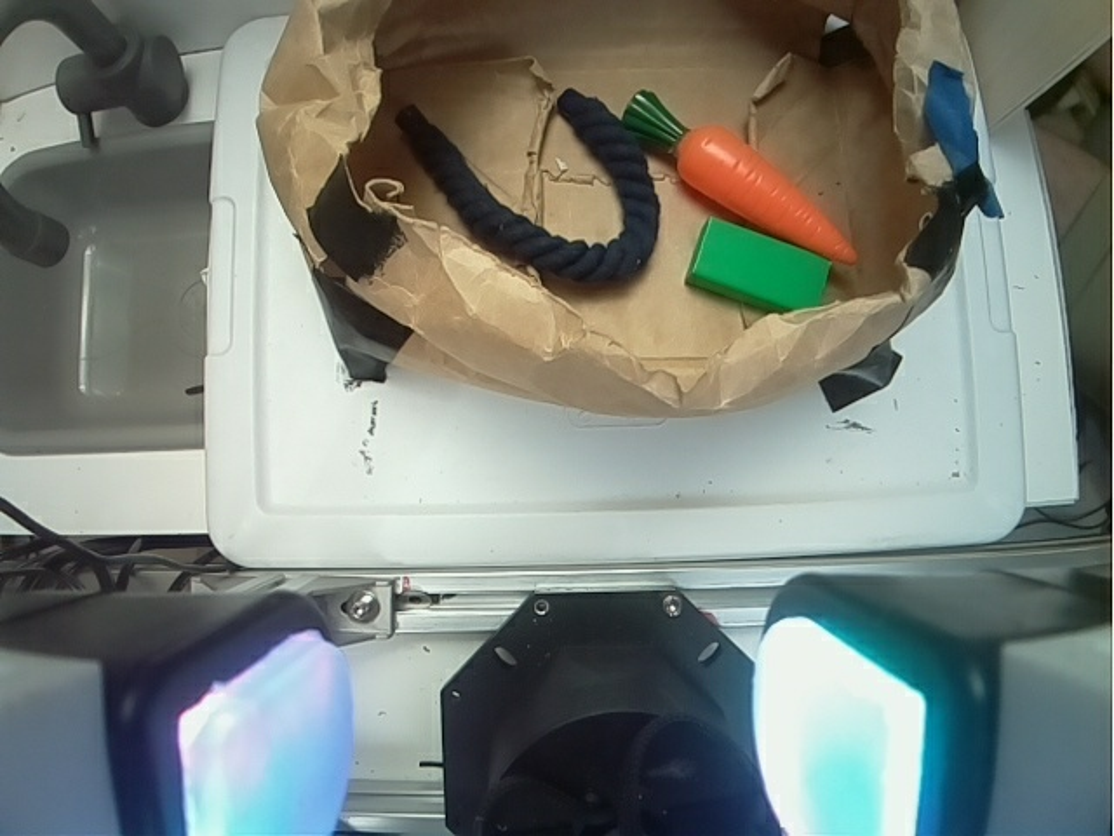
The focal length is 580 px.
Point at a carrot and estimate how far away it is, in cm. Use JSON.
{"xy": [759, 192], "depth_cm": 25.6}
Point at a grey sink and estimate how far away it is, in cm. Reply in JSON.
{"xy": [96, 295], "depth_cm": 34.7}
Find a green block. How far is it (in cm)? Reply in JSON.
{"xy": [756, 265], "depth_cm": 26.1}
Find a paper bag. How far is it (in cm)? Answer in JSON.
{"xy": [573, 357], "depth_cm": 15.9}
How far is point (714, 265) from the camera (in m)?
0.263
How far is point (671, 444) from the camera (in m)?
0.276
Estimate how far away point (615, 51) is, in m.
0.288
